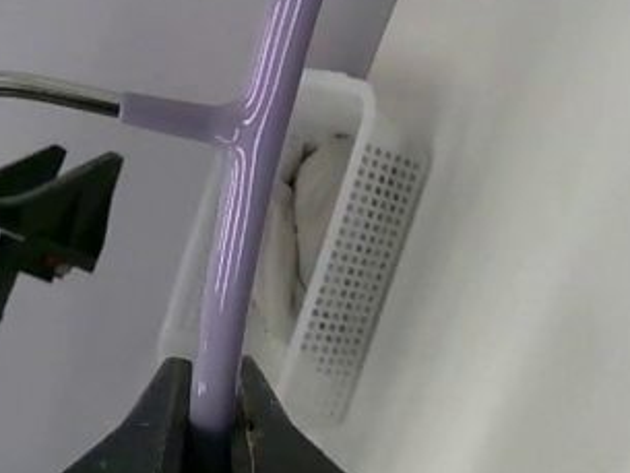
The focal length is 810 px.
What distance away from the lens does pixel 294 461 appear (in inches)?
3.77

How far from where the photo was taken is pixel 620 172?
0.59 metres

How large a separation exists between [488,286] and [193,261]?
358mm

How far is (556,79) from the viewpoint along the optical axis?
654mm

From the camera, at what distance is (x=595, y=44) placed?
63.2cm

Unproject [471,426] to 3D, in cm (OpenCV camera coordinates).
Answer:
(12.0, 14.8, 63.9)

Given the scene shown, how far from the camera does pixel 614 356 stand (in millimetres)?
555

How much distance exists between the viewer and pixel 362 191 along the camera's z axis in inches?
26.98

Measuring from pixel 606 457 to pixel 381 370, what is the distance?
0.790 ft

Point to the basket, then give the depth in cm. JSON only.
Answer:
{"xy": [366, 271], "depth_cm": 72.6}

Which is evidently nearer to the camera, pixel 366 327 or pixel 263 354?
pixel 366 327

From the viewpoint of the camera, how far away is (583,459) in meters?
0.56

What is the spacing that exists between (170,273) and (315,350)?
298 millimetres

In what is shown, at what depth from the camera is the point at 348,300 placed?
717 mm

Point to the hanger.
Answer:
(284, 21)

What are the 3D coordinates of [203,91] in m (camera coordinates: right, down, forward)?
(-0.124, -0.159, 0.888)

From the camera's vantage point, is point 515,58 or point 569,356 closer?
point 569,356

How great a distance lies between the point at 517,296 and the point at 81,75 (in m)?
0.48

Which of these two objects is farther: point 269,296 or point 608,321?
point 269,296
